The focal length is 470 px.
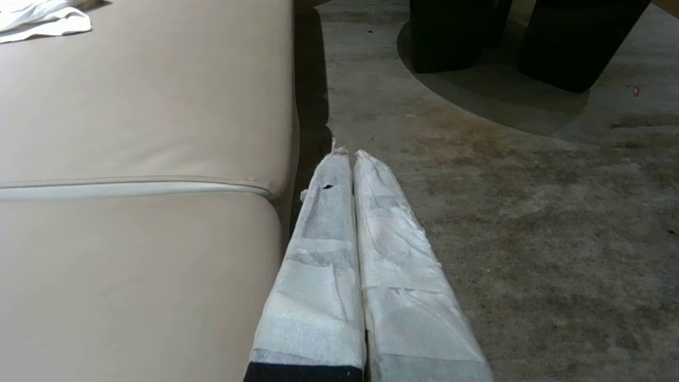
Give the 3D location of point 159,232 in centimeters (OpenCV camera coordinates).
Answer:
(-16.5, 3.8, 41.2)

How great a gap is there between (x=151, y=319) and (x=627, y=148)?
1.358m

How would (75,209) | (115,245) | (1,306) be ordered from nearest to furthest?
(1,306) → (115,245) → (75,209)

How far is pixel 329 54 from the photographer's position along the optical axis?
1.655 m

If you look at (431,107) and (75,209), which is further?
(431,107)

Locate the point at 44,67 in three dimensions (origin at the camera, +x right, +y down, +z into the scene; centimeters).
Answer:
(-42.1, -17.6, 62.6)

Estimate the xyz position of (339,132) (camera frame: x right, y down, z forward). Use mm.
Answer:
(-4, -165, 1307)

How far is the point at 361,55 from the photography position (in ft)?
5.464

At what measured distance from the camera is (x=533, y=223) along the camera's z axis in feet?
3.533

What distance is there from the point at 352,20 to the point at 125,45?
135.3 centimetres

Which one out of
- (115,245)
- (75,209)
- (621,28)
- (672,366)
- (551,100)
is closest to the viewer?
(115,245)

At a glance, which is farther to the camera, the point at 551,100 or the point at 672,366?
the point at 551,100

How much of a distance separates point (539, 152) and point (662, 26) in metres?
1.186

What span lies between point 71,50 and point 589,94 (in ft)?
4.842

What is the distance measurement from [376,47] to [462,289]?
1.077 metres

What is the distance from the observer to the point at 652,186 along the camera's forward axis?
3.928ft

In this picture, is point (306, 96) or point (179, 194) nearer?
point (179, 194)

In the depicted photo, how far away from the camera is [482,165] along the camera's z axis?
122.7cm

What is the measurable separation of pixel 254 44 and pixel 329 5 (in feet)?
4.613

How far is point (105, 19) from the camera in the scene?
0.749 meters

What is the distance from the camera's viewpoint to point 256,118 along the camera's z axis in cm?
56.8

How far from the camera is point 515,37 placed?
178.1cm

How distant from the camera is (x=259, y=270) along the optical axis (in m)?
0.390
